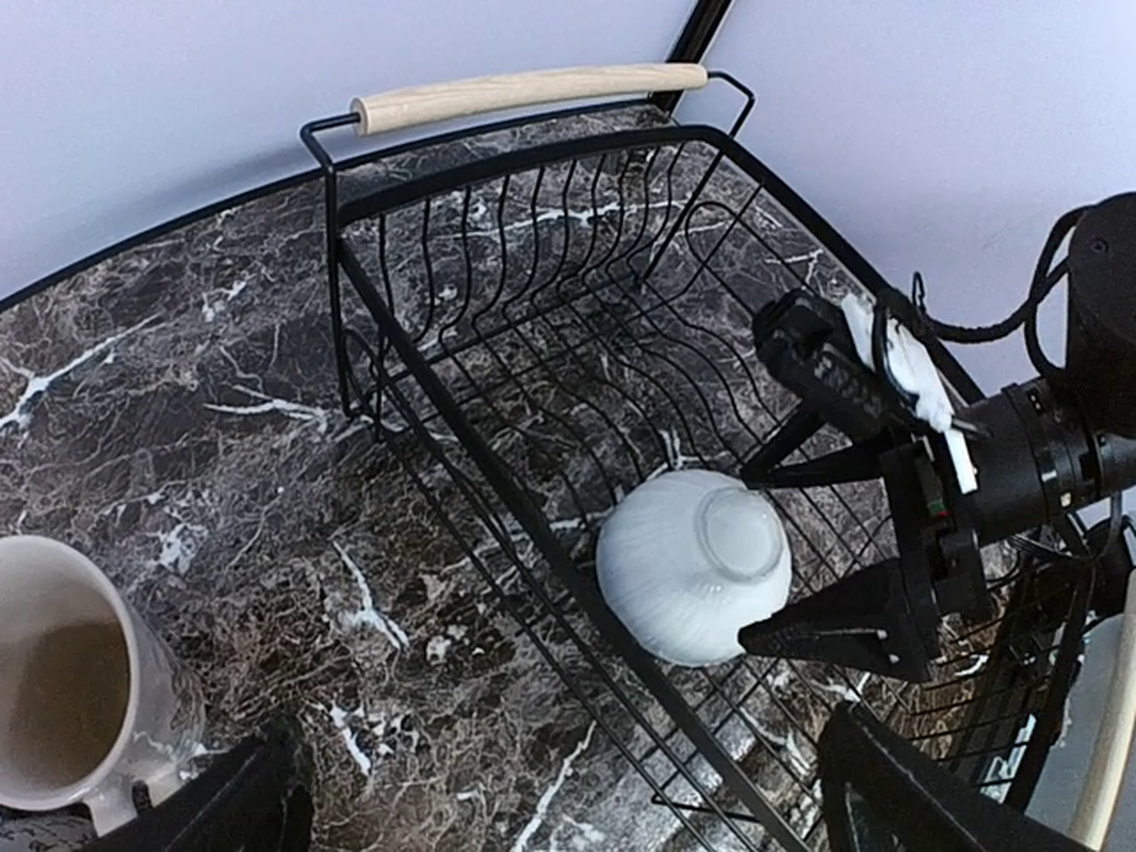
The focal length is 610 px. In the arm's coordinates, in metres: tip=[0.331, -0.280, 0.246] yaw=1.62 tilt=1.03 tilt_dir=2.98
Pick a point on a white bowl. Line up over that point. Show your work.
White bowl: at (693, 554)
Going straight down, the gripper lands at: (423, 767)
Gap right in the picture ≈ 0.119 m
Gap up in the picture ≈ 0.103 m
Picture right, in the arm's axes = (cos(yaw), sin(yaw)) = (cos(1.62), sin(1.62)) = (-0.049, 0.999)
Picture up, in the arm's axes = (-sin(yaw), cos(yaw)) = (-0.999, -0.049)
Move = gap right × picture right + gap up × picture up = 0.119 × (-0.049, 0.999) + 0.103 × (-0.999, -0.049) = (-0.109, 0.114) m
Goal = tip + move = (0.331, -0.280) + (-0.109, 0.114) = (0.222, -0.166) m
Distance to move = √((-0.109)² + 0.114²) = 0.158 m
Already lined up (within 0.02 m)? 0.158 ≥ 0.02, so no
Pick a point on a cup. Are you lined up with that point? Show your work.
Cup: at (100, 709)
Going straight down, the gripper lands at: (423, 767)
Gap right in the picture ≈ -0.173 m
Gap up in the picture ≈ 0.002 m
Picture right, in the arm's axes = (cos(yaw), sin(yaw)) = (cos(1.62), sin(1.62)) = (-0.049, 0.999)
Picture up, in the arm's axes = (-sin(yaw), cos(yaw)) = (-0.999, -0.049)
Move = gap right × picture right + gap up × picture up = -0.173 × (-0.049, 0.999) + 0.002 × (-0.999, -0.049) = (0.006, -0.173) m
Goal = tip + move = (0.331, -0.280) + (0.006, -0.173) = (0.337, -0.453) m
Distance to move = √(0.006² + (-0.173)²) = 0.173 m
Lined up (within 0.02 m)? 0.173 ≥ 0.02, so no
